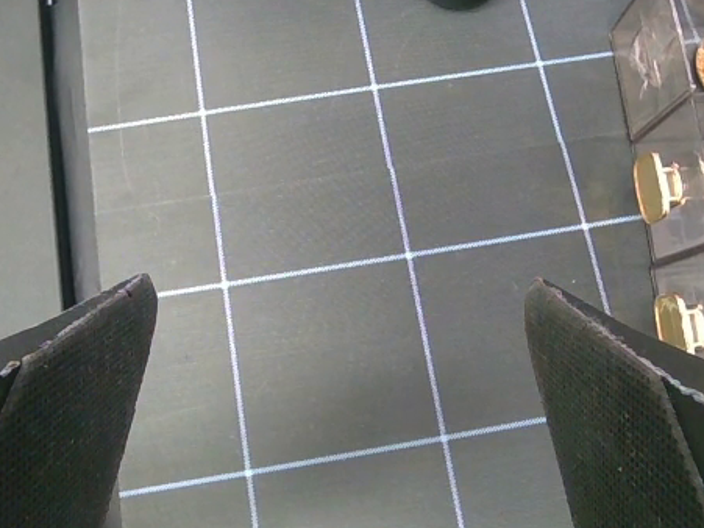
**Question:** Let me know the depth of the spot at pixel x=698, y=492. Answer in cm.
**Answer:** approx. 8.0 cm

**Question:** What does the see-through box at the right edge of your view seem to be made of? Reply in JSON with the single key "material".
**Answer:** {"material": "clear plastic"}

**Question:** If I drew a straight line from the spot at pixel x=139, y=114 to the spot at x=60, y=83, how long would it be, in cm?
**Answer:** approx. 5.8 cm

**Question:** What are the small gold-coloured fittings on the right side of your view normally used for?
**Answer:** They look like knobs, which are normally used for pulling something open.

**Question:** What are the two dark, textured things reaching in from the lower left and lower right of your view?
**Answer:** They are the fingers of your gripper.

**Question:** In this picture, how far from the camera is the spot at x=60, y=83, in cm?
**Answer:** approx. 37.8 cm

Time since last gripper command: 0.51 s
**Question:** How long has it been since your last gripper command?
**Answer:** 0.51 s

